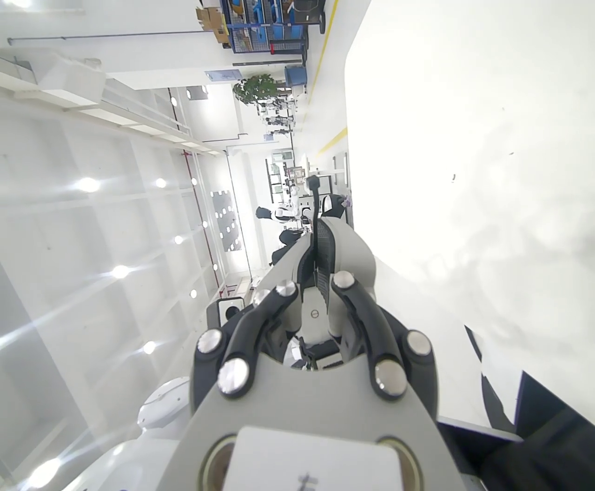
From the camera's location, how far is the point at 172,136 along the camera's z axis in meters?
5.439

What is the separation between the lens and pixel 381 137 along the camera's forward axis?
0.472m

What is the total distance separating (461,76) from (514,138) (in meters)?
0.110

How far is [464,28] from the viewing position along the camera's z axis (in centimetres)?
24.1

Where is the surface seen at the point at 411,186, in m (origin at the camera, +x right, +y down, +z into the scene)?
(0.179, -0.081, 0.385)

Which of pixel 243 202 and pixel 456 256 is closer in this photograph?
pixel 456 256

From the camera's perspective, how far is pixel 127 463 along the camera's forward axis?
12.93 inches

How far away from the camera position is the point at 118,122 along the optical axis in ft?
14.556

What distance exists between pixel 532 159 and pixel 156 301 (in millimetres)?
6426

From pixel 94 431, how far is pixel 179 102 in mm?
7595

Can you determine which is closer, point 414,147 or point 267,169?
point 414,147

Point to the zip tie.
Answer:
(316, 209)

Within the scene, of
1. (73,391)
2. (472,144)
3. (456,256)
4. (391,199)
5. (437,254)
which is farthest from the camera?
(73,391)

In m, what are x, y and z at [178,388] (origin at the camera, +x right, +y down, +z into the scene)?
(-0.323, 0.375, 0.488)

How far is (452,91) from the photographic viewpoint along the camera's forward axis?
269 millimetres

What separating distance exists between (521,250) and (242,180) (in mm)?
7505

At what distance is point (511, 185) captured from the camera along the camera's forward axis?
0.214 metres

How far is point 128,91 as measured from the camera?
454.2 cm
